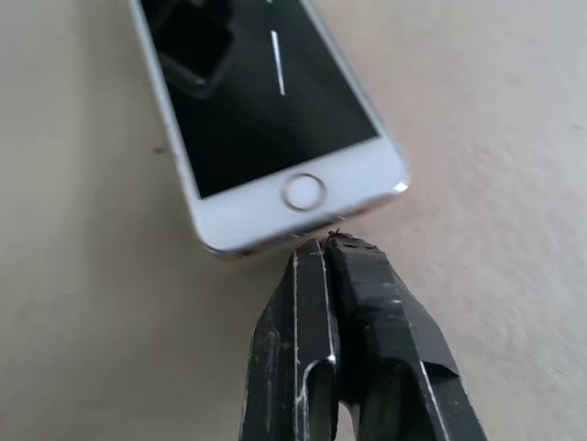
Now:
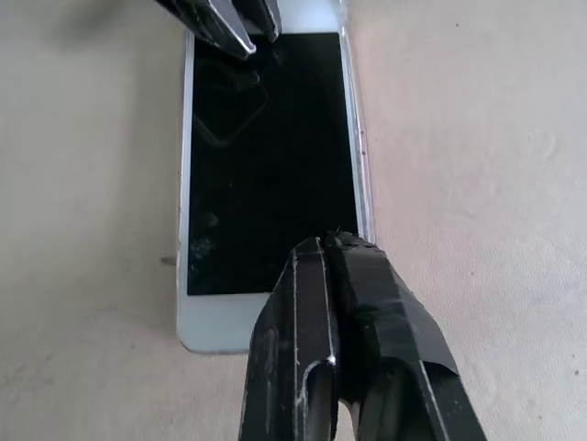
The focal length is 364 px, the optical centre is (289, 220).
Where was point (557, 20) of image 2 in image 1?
out of view
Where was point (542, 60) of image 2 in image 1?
out of view
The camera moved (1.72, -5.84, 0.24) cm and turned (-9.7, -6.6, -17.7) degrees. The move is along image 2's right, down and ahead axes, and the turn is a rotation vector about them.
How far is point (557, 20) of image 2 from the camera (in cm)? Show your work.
Match in image 1: out of view, so can't triangulate
Depth by eye ≈ 13.8 cm
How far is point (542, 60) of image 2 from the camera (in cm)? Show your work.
Match in image 1: out of view, so can't triangulate
Depth by eye ≈ 13.5 cm
